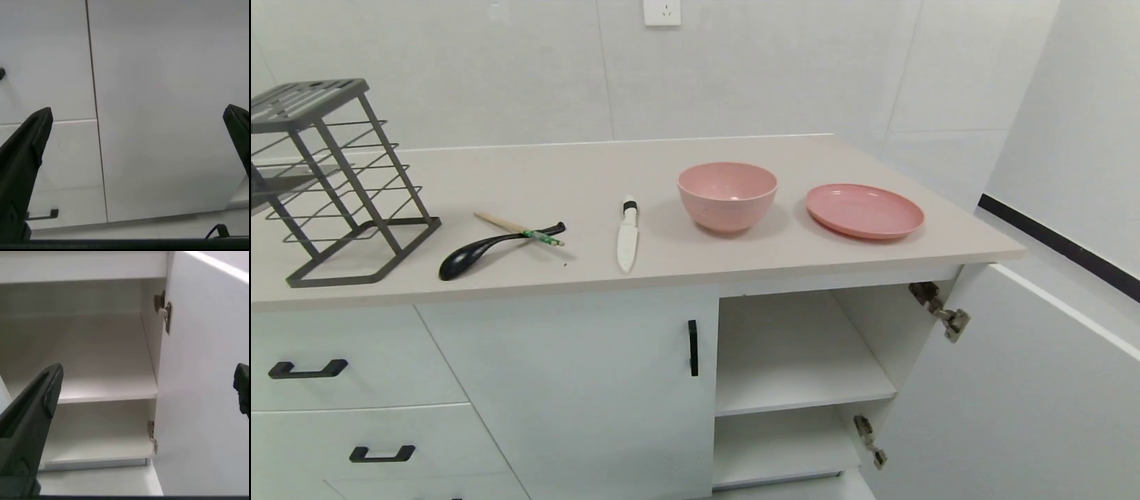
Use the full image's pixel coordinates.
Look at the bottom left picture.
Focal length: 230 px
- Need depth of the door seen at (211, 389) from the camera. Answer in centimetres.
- Estimated at 28.4 centimetres.
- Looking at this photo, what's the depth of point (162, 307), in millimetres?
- Point (162, 307) sits about 420 millimetres away.
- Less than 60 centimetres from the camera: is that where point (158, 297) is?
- Yes.
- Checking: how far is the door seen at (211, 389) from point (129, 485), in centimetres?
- About 62.4 centimetres.
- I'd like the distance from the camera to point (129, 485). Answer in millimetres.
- About 782 millimetres from the camera.
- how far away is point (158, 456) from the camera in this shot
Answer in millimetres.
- Looks like 643 millimetres.
